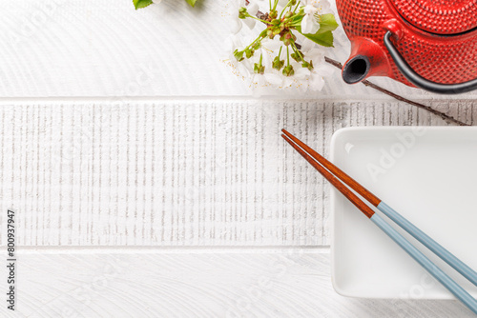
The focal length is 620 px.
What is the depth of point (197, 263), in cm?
50.6
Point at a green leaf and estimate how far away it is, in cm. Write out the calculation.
Position in the image: (322, 30)
Endpoints: (297, 29), (334, 29)
Apparent span = 334 − 297 = 37 px
Real span ≈ 2.7 cm
Depth = focal length × real span / apparent span = 620 × 2.7 / 37 = 45.2 cm
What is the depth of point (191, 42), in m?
0.503
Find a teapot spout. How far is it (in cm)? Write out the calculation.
Position in the image: (364, 61)
Endpoints: (343, 80), (381, 47)
Apparent span = √((381 − 343)² + (80 − 47)²) = 50 px
Real span ≈ 3.3 cm
Depth = focal length × real span / apparent span = 620 × 3.3 / 50 = 40.9 cm
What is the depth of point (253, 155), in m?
0.502
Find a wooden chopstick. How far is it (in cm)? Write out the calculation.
Position in the image: (337, 171)
Endpoints: (281, 129), (379, 203)
Apparent span = √((379 − 281)² + (203 − 129)²) = 123 px
Real span ≈ 9.1 cm
Depth = focal length × real span / apparent span = 620 × 9.1 / 123 = 45.9 cm
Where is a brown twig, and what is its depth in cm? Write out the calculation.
Position in the image: (401, 98)
Endpoints: (324, 58), (469, 125)
Apparent span = √((469 − 324)² + (125 − 58)²) = 160 px
Real span ≈ 12.6 cm
Depth = focal length × real span / apparent span = 620 × 12.6 / 160 = 48.8 cm
